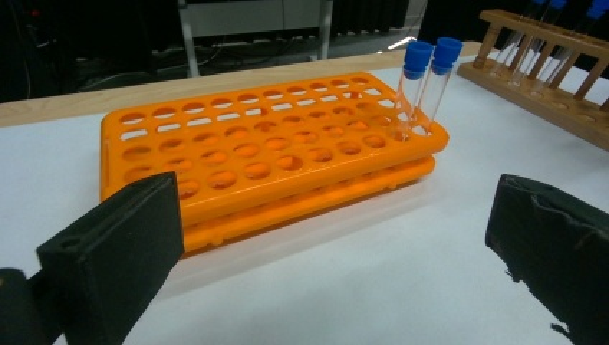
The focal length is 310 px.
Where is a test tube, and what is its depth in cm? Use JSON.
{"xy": [448, 46], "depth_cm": 19.6}
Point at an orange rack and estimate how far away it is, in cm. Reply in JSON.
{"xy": [277, 151], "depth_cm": 21.3}
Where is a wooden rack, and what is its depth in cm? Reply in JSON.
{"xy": [580, 117], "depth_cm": 35.0}
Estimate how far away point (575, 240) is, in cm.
6.2
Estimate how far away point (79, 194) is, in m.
0.238
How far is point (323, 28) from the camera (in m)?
1.744
